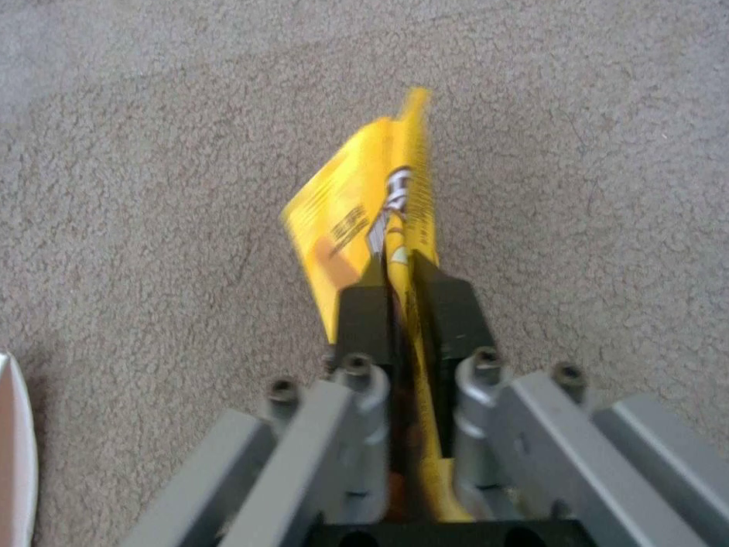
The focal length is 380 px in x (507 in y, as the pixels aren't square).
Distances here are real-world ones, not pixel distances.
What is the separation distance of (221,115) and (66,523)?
149 mm

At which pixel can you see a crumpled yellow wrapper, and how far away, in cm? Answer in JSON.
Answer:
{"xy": [364, 218], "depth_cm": 13.4}

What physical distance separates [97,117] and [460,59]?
0.617 ft

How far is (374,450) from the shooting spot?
90 millimetres

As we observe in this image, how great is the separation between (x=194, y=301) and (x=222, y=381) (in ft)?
0.10

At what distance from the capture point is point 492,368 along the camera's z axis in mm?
87

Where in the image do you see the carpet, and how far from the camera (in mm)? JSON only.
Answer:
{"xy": [148, 187], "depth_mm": 183}

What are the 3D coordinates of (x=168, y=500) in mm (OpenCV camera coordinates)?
(-34, 30, 64)

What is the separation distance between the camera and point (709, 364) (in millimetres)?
136

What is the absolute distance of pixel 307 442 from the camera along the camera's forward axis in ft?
0.23

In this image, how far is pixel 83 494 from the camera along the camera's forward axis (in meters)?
0.15

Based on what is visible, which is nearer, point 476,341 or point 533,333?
point 476,341

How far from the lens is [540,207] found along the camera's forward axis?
156mm

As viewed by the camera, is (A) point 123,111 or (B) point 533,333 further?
(A) point 123,111

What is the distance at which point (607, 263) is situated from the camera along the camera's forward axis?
148 millimetres

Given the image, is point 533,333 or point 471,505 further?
point 533,333

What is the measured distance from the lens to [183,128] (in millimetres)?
188

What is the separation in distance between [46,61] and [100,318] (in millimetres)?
126

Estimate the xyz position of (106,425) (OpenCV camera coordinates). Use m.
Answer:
(-0.111, 0.049, 0.160)
